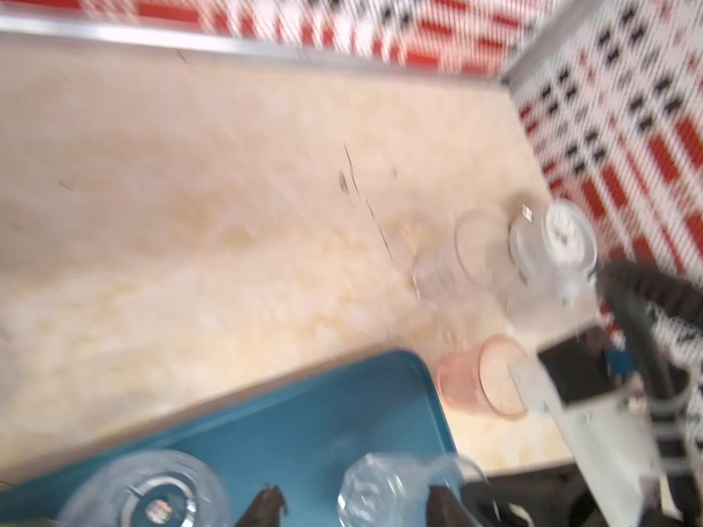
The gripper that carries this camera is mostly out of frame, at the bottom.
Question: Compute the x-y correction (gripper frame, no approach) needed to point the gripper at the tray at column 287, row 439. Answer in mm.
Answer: 56 left, 155 down

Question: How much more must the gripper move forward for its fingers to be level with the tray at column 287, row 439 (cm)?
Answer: 17.0

